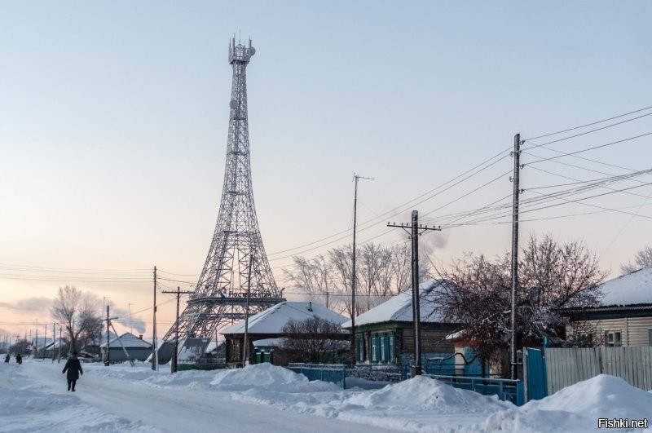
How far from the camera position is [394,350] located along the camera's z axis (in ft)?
148

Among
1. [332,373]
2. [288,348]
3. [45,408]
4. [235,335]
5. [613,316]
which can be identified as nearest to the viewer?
[45,408]

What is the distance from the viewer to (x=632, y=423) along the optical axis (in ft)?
44.9

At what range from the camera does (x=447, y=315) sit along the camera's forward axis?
99.0 ft

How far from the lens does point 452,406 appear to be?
2095 centimetres

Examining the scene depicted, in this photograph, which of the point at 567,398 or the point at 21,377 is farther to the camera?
the point at 21,377

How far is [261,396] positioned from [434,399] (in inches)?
296

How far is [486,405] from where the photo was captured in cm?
2138

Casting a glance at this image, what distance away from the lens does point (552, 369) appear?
2122 centimetres

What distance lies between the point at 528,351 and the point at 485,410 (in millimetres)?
2608

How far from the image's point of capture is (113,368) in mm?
69938

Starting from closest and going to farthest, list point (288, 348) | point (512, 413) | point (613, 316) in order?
point (512, 413), point (613, 316), point (288, 348)

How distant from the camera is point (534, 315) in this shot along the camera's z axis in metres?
27.9

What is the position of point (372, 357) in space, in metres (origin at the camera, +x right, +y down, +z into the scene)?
(3.06, 9.36, 49.28)

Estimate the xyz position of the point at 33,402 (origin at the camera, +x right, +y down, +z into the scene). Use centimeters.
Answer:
(-862, 547, 2184)

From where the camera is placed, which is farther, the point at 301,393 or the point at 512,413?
the point at 301,393

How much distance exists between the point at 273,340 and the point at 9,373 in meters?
19.8

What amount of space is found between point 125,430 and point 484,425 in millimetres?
7606

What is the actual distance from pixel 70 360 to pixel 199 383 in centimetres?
633

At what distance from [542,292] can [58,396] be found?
18330 mm

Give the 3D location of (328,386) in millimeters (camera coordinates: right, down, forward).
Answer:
(90, 7488, 32781)

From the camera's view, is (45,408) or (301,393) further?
(301,393)

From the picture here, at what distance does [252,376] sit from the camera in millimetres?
35531
